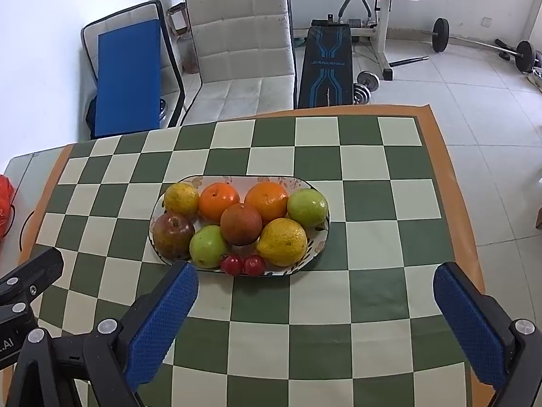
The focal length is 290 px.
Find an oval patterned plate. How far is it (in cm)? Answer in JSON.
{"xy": [241, 182], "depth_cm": 44.8}
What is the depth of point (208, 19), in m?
0.939
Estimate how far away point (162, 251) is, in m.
0.350
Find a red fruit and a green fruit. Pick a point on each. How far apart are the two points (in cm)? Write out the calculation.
Red fruit: pixel (254, 264), depth: about 34.1 cm
Green fruit: pixel (307, 206), depth: about 37.7 cm
Offset in the image plane: about 9.4 cm
Depth offset = 37.7 - 34.1 = 3.6 cm
Distance = sqrt(offset in the image plane^2 + depth offset^2) = sqrt(9.4^2 + 3.6^2) = 10.1 cm
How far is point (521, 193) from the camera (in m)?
1.283
